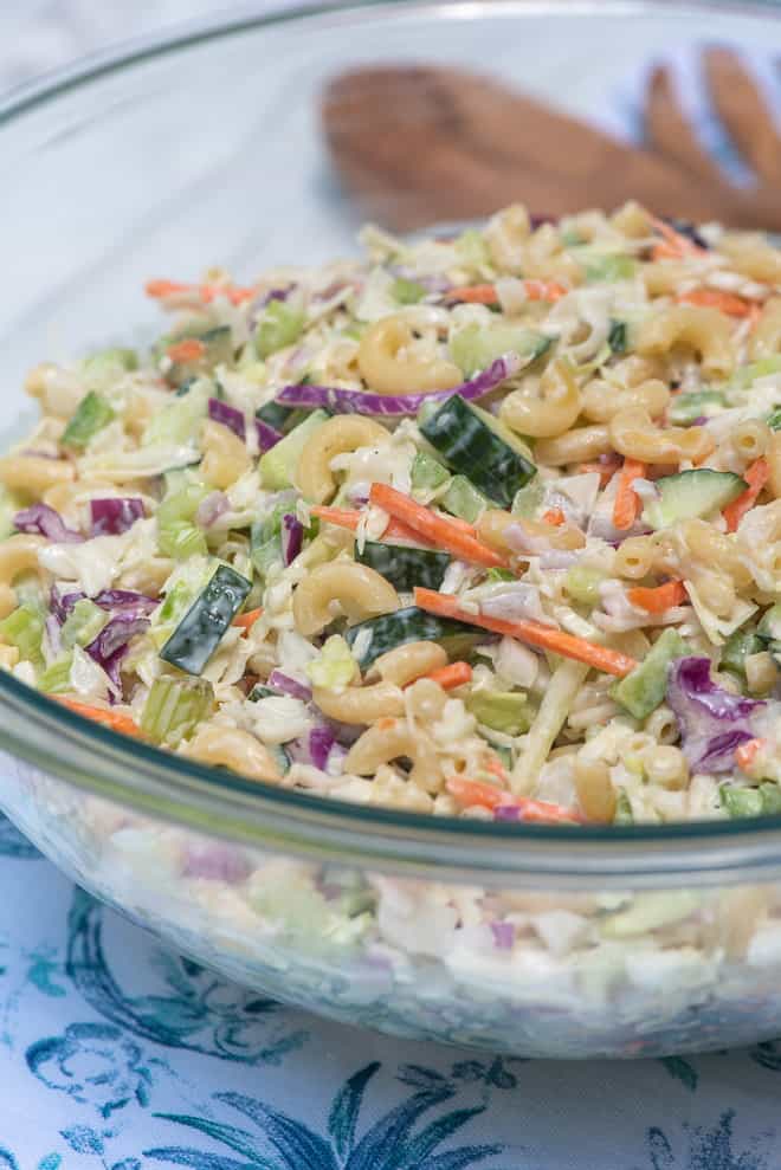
1. distance camera the cucumber piece with green skin at [407, 633]
Answer in inches.
21.5
2. Ignore everything else; how wide is the shredded carrot at [529, 634] (inches)?
0.2
3. Can u tell how long the shredded carrot at [529, 634] is
Answer in inches.
2.1
